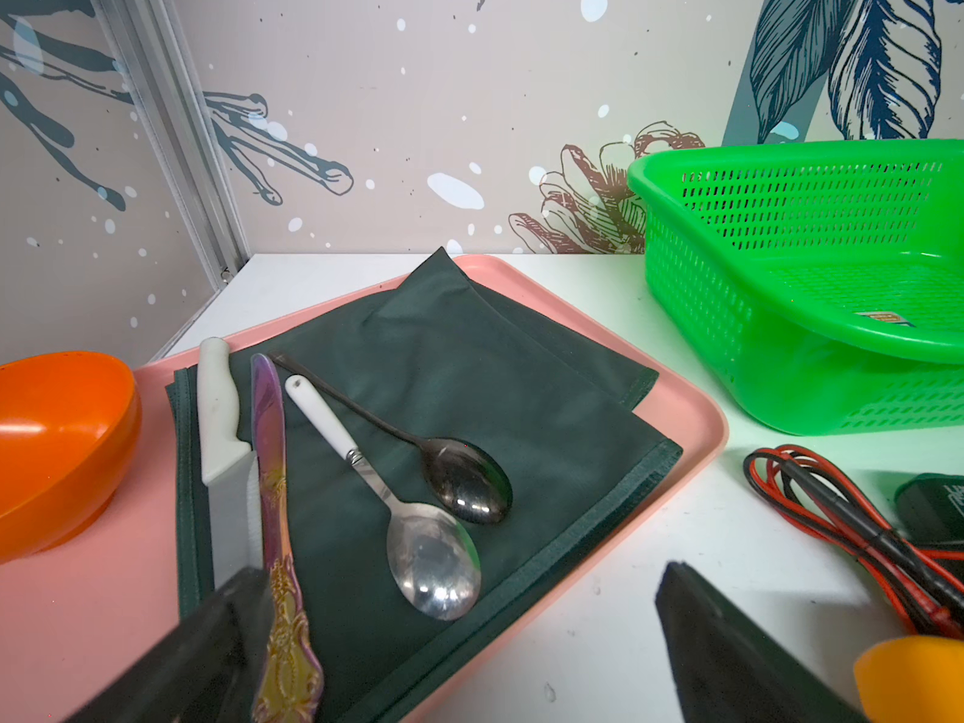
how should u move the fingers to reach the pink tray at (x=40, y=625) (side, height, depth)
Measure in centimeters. Estimate: 18 centimetres to the left, 9 centimetres down and 5 centimetres forward.
